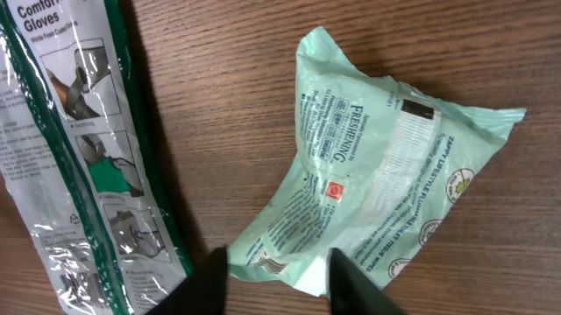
Operator: Taking depth into account, what's the distance between pixel (512,204) and pixel (218,131)? Reply in plain English.
Robot: It comes to 14 centimeters.
Operator: Depth of pixel (253,200) from the viewer? Reply in plain English.
Robot: 16 centimeters, roughly.
Operator: Depth to pixel (464,237), please. Reply in plain English.
Robot: I'd estimate 13 centimeters.
Operator: Tell me how far into the scene pixel (124,185) sits, measured from the camera. Reply in plain English.
Robot: The camera is 17 centimeters from pixel (124,185).
Operator: Does pixel (512,204) fall at a range of less than 7 centimeters from the camera? True or false?
Robot: False.
Operator: Along the viewing direction, how far away is pixel (218,131)? Reply in plain English.
Robot: I'd say 16 centimeters.
Operator: From the camera, how far is pixel (232,63)? Reply in plain English.
Robot: 14 centimeters from the camera.
